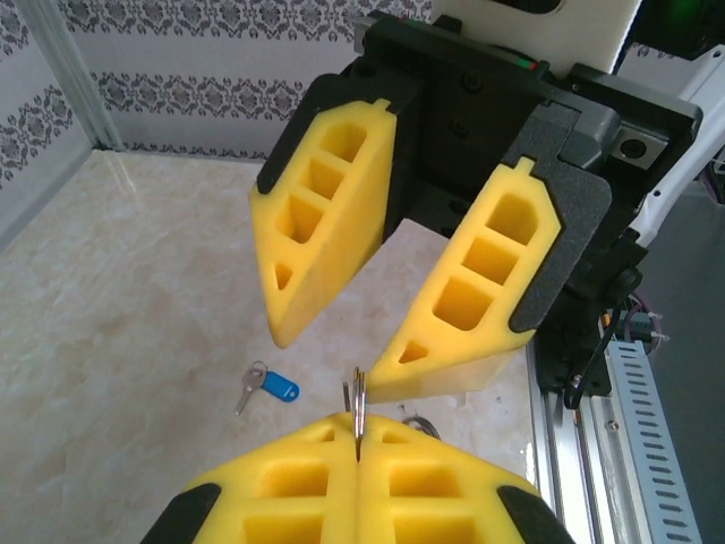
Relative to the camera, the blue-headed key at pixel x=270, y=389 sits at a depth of 0.47 m.
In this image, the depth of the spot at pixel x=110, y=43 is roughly 0.70 m.
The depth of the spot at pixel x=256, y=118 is 0.76 m.
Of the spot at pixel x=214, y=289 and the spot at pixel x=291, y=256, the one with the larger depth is the spot at pixel x=214, y=289.
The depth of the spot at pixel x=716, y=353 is 0.48 m.
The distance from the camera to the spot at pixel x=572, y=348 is 0.48 m.
